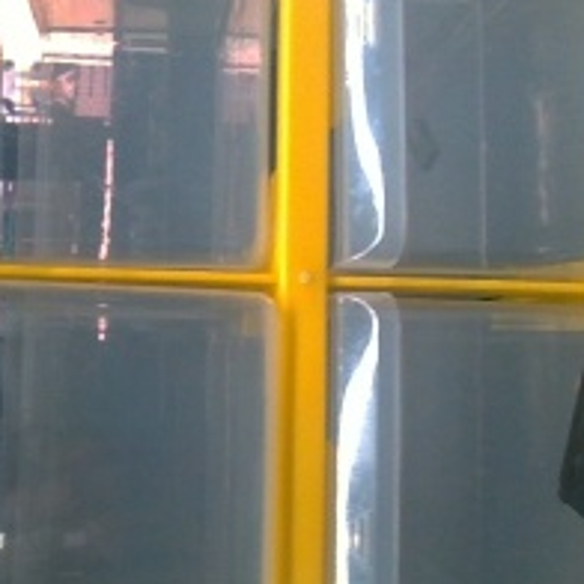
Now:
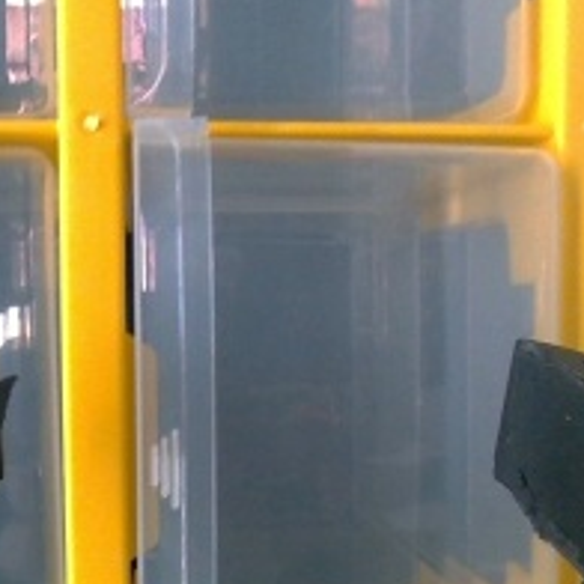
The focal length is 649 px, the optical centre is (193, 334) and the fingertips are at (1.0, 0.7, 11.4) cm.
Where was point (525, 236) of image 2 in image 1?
[255, 362]
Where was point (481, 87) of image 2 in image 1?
[231, 241]
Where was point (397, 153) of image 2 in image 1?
[150, 294]
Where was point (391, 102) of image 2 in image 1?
[152, 251]
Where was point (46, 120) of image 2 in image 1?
out of view
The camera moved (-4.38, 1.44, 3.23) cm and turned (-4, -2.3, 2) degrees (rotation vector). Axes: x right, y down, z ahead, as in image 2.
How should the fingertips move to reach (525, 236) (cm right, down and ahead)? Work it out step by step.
Match in image 1: (255, 362)
Lens distortion: small
Corrected for the turn = (255, 362) rotated by (4, 2.3, -2) degrees = (282, 314)
Disparity in x = 282 − 525 = -243 px
Pixels from centre = 282 − 193 = 89 px
Depth = (focal length × move right − pixels from centre × move ahead) ÷ disparity = (649 × (-4.38) − 89 × 3.23) ÷ (-243) = (-2842.62 − 287.47) ÷ (-243) = -3130.09 ÷ (-243) = 12.9 cm
Right of the camera = (x − centre x) × depth ÷ focal length = (525 − 193) × 12.9 ÷ 649 = 6.6 cm
Down from the camera = (y − centre y) × depth ÷ focal length = (236 − 334) × 12.9 ÷ 649 = -1.9 cm
Offset = (right, down, depth) − fingertips = (6.6, -1.9, 12.9) − (1.0, 0.7, 11.4) = (5.6, -2.6, 1.5) cm
Would closing now pinch that exact spot? no
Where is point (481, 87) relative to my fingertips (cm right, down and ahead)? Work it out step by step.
Match in image 1: (231, 241)
Lens distortion: small
Corrected for the turn = (231, 241) rotated by (4, 2.3, -2) degrees = (254, 192)
Disparity in x = 254 − 481 = -227 px
Pixels from centre = 254 − 193 = 61 px
Depth = (focal length × move right − pixels from centre × move ahead) ÷ disparity = (649 × (-4.38) − 61 × 3.23) ÷ (-227) = (-2842.62 − 197.03) ÷ (-227) = -3039.65 ÷ (-227) = 13.4 cm
Right of the camera = (x − centre x) × depth ÷ focal length = (481 − 193) × 13.4 ÷ 649 = 5.9 cm
Down from the camera = (y − centre y) × depth ÷ focal length = (87 − 334) × 13.4 ÷ 649 = -5.1 cm
Offset = (right, down, depth) − fingertips = (5.9, -5.1, 13.4) − (1.0, 0.7, 11.4) = (4.9, -5.8, 2.0) cm
Would closing now pinch that exact spot? no
